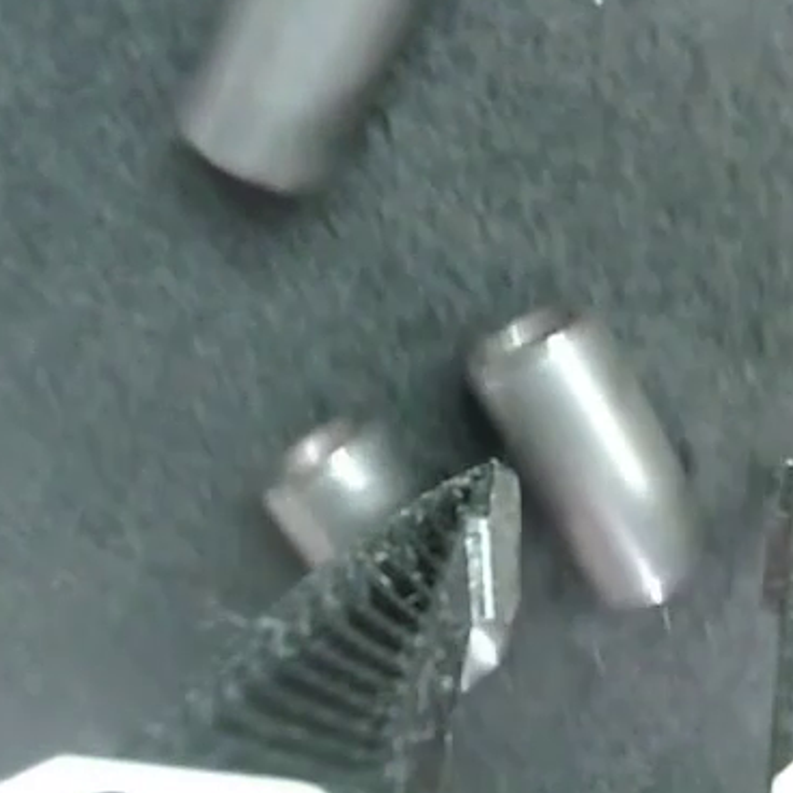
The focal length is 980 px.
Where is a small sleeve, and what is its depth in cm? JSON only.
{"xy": [337, 485], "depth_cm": 12.9}
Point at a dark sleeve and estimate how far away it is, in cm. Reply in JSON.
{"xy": [589, 457], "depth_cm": 12.3}
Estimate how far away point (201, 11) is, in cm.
11.8
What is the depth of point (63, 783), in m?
0.08
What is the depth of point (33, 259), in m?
0.13
